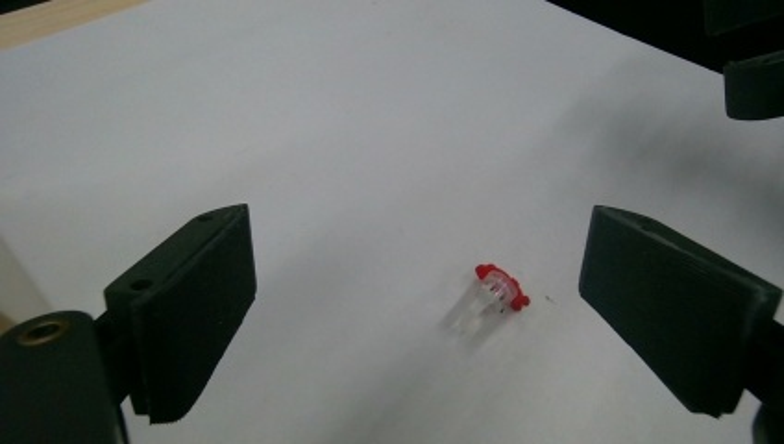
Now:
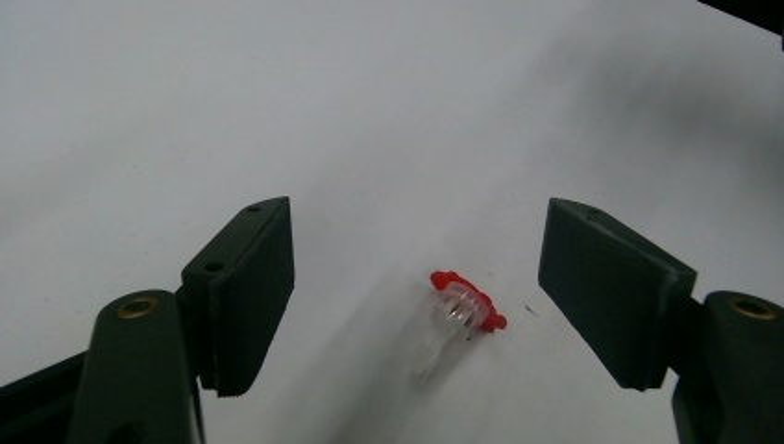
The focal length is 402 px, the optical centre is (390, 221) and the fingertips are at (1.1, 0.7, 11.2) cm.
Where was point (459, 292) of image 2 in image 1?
[496, 278]
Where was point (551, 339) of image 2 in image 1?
[563, 319]
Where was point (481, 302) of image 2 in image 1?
[511, 285]
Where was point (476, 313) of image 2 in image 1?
[507, 292]
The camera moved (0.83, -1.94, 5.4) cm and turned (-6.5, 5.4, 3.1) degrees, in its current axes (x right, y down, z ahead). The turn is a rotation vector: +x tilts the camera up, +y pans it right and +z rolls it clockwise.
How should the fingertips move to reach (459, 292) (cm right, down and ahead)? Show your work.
Same point in image 1: (496, 278)
Lens distortion: small
With the camera's turn undone = (496, 278) rotated by (6.5, -5.4, -3.1) degrees = (457, 227)
Shift in y = 227 - 292 = -65 px
Pixels from centre = 227 - 221 = 6 px
Depth = (focal length * move down - pixels from centre * move ahead) / shift = (402 * (-1.94) - 6 * 5.4) / (-65) = (-779.88 - 32.4) / (-65) = -812.28 / (-65) = 12.5 cm
Right of the camera = (x - centre x) * depth / focal length = (459 - 390) * 12.5 / 402 = 2.1 cm
Down from the camera = (y - centre y) * depth / focal length = (292 - 221) * 12.5 / 402 = 2.2 cm
From the fingertips = (right, down, depth) - fingertips = (2.1, 2.2, 12.5) - (1.1, 0.7, 11.2) = (1.0, 1.5, 1.3) cm
If I closed now, would that point be between the fingertips? no
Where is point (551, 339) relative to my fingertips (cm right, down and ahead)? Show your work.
Same point in image 1: (563, 319)
Lens distortion: small
With the camera's turn undone = (563, 319) rotated by (6.5, -5.4, -3.1) degrees = (520, 261)
Shift in y = 261 - 339 = -78 px
Pixels from centre = 261 - 221 = 40 px
Depth = (focal length * move down - pixels from centre * move ahead) / shift = (402 * (-1.94) - 40 * 5.4) / (-78) = (-779.88 - 216) / (-78) = -995.88 / (-78) = 12.8 cm
Right of the camera = (x - centre x) * depth / focal length = (551 - 390) * 12.8 / 402 = 5.1 cm
Down from the camera = (y - centre y) * depth / focal length = (339 - 221) * 12.8 / 402 = 3.8 cm
From the fingertips = (right, down, depth) - fingertips = (5.1, 3.8, 12.8) - (1.1, 0.7, 11.2) = (4.0, 3.1, 1.6) cm
If I closed now, would that point be between the fingertips? no
